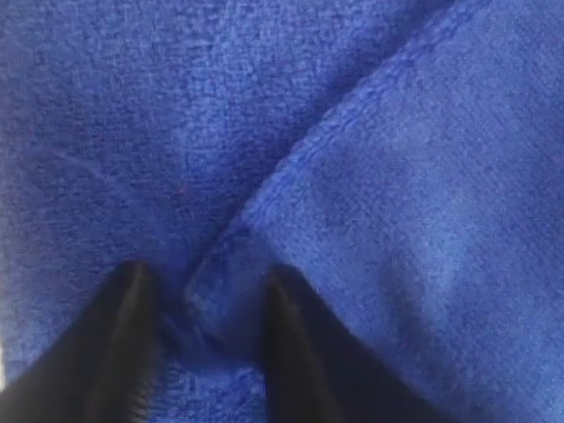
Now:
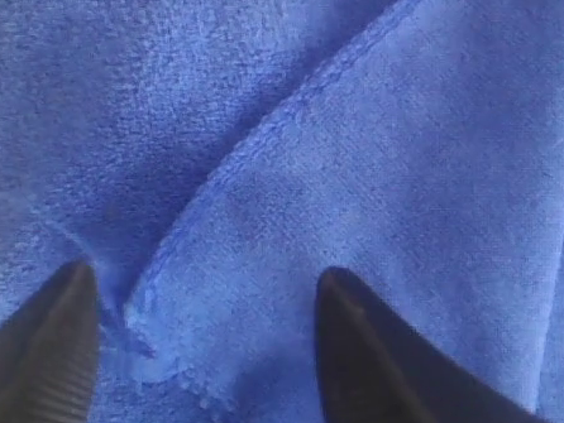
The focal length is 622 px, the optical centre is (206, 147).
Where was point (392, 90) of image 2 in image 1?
[518, 50]
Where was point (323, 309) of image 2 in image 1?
on the gripper
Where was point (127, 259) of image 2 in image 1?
[195, 242]
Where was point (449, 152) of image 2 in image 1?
out of view
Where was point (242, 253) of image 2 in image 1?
[329, 239]
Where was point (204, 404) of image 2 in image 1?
hidden
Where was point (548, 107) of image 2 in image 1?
out of view
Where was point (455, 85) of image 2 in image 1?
out of view
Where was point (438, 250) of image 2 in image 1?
out of view
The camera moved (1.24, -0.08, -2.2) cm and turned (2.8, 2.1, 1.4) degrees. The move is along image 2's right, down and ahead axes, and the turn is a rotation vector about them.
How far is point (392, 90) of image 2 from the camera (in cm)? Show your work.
In image 1: (518, 50)
Lens distortion: small
Without the rotation = (518, 50) rotated by (-2.8, -2.1, -1.4) degrees = (486, 75)
Disparity in x = 486 - 392 = 94 px
Pixels from centre = 486 - 206 = 280 px
Depth = (focal length · move right - pixels from centre · move ahead) / disparity = (622 · 1.24 - 280 · (-2.2)) / 94 = (771.28 - (-616)) / 94 = 1387.28 / 94 = 14.8 cm
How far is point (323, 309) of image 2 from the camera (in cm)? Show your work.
In image 1: it moves with the camera, so can't triangulate
Depth by eye ≈ 11.1 cm
